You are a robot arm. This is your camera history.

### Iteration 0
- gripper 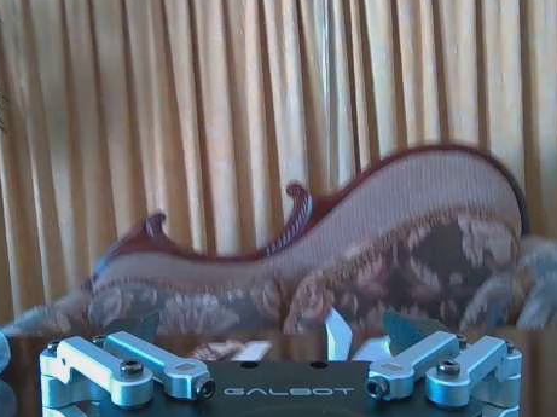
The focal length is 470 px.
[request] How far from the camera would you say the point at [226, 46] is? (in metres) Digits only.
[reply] 2.31
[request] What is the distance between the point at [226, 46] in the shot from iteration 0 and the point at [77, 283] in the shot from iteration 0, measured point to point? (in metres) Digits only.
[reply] 1.48

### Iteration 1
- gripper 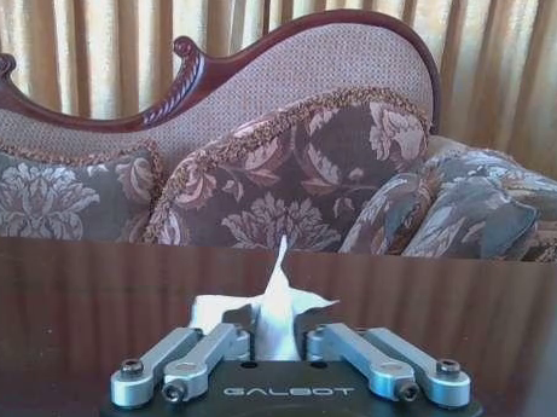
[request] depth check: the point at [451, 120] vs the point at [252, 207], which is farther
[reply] point at [451, 120]
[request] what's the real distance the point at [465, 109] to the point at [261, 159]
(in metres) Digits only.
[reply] 1.26
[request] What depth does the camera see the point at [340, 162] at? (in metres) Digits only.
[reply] 1.25
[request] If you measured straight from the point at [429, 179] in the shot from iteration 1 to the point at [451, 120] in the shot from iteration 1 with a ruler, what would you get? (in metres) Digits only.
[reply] 1.10
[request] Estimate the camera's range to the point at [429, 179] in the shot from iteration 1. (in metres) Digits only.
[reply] 1.16
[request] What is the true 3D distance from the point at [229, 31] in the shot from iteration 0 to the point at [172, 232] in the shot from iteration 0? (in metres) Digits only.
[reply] 1.04
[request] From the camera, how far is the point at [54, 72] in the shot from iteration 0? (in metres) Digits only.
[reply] 2.41
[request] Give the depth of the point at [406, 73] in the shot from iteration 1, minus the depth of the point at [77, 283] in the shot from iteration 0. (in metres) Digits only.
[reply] -1.06
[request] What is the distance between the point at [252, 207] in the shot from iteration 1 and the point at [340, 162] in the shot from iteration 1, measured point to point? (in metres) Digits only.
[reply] 0.26
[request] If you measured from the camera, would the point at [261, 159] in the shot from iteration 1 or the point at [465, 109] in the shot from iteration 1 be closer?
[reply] point at [261, 159] in the shot from iteration 1
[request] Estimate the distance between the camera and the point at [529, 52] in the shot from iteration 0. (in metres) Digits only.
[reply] 2.21
